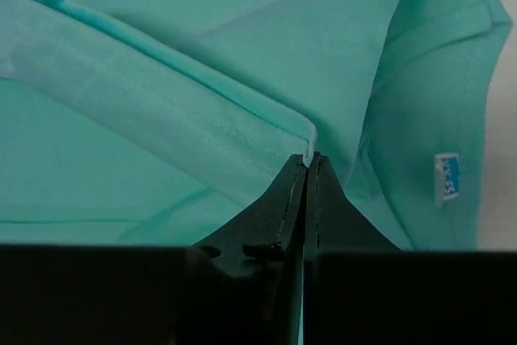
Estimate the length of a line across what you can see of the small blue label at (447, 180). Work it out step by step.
Physical span ≈ 2.7 cm
Opposite edges: (447, 153), (447, 200)
Span in the image = 200 - 153 = 47 px
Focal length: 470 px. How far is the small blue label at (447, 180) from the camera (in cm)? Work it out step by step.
Distance = focal length · physical span / span in the image = 470 · 2.7 / 47 = 27.0 cm
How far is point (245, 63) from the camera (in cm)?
23.3
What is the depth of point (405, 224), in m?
0.269
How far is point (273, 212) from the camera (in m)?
0.096
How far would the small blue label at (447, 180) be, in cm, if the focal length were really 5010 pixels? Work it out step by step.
Distance = focal length · physical span / span in the image = 5010 · 2.7 / 47 = 287.8 cm
